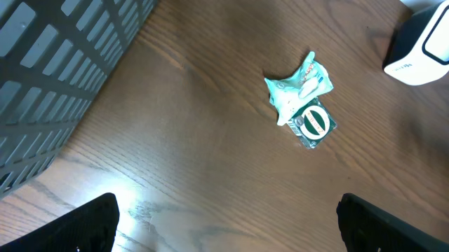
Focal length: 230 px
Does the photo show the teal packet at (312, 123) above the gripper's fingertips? yes
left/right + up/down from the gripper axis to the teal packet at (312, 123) 14.2 cm to the right, 8.8 cm down
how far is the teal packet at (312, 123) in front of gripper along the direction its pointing 26.9 cm
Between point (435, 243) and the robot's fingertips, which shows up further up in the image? the robot's fingertips
